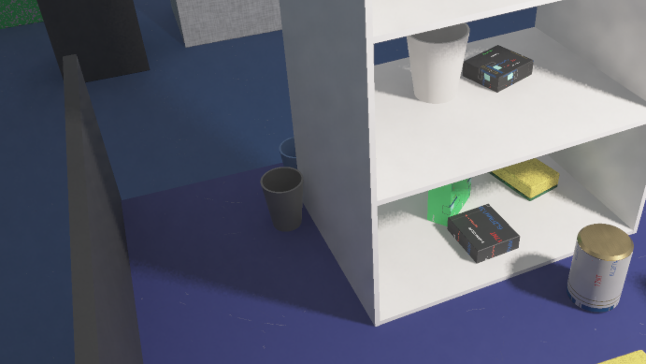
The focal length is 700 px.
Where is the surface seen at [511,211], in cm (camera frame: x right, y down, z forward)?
(31.3, 5.0, 114.6)

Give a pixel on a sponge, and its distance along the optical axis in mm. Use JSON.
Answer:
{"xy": [528, 178], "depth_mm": 1165}

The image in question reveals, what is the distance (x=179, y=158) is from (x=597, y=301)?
5.622 ft

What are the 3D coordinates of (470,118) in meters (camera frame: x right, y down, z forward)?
(0.209, -0.090, 0.979)

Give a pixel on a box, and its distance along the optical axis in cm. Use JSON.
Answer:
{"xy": [497, 68], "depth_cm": 103.4}

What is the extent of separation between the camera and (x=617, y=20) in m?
0.996

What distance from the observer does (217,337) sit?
991 mm

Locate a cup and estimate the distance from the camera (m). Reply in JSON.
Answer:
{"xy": [286, 201], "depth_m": 1.108}

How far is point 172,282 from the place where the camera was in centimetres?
108.3

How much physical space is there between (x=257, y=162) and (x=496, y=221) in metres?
1.374

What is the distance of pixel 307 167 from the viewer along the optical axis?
111.4cm

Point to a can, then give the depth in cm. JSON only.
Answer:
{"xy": [599, 267], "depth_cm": 91.9}

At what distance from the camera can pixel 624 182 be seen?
42.53 inches

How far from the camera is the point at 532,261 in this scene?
105.3 centimetres

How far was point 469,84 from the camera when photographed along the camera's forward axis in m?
1.053

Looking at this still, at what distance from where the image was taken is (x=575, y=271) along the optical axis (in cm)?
96.0

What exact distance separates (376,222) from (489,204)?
1.076ft

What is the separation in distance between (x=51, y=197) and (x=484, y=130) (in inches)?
67.95
